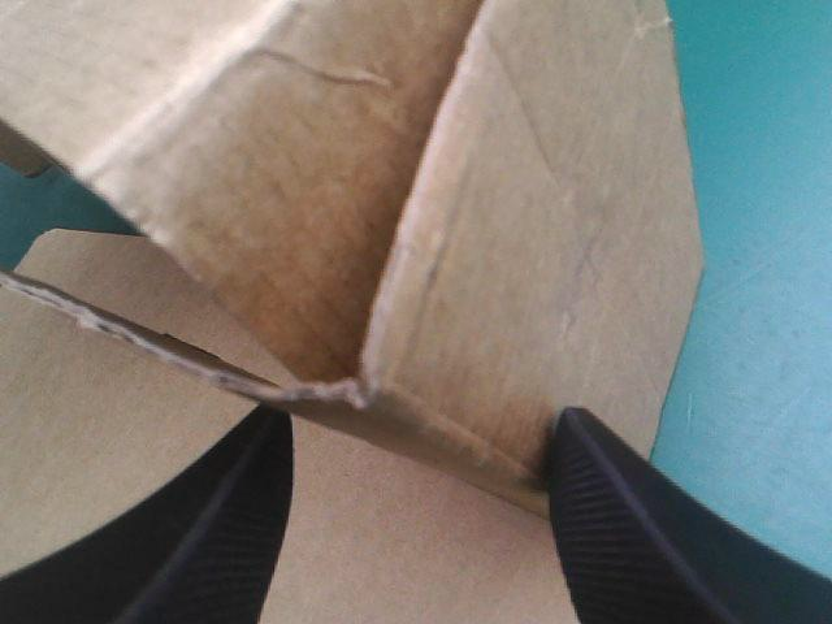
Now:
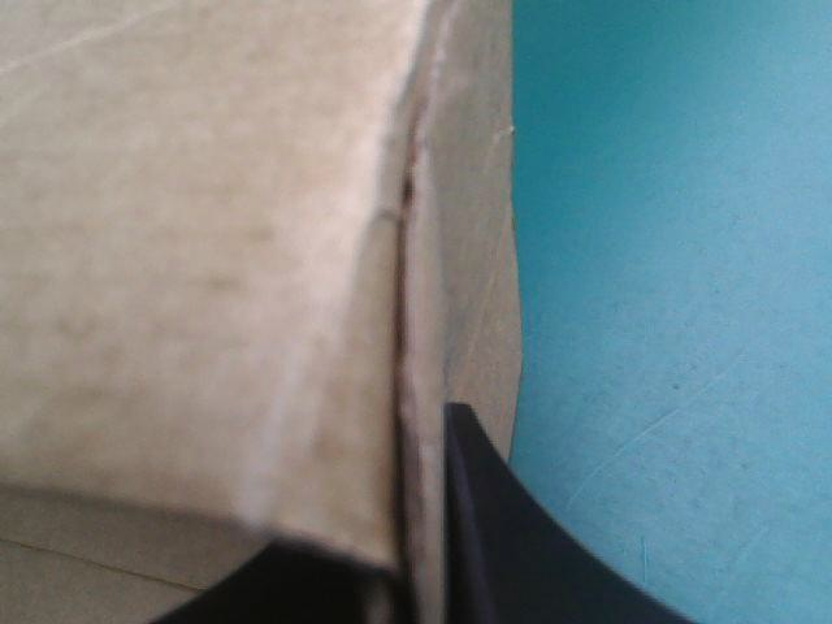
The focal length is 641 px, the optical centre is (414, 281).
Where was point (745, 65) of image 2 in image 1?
out of view
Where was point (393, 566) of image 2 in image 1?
on the gripper
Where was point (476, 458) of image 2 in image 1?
on the gripper
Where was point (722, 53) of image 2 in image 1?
out of view
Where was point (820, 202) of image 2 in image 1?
out of view
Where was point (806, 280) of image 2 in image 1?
out of view
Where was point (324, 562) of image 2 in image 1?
on the gripper
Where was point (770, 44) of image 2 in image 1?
out of view
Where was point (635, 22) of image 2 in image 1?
out of view
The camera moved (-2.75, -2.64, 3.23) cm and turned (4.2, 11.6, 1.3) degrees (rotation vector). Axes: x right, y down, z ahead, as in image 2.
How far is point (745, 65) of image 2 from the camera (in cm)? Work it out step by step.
In image 1: out of view, so can't triangulate
Depth by eye ≈ 27.7 cm
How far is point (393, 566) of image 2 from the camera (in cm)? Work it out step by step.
In image 1: it moves with the camera, so can't triangulate
Depth by eye ≈ 7.0 cm
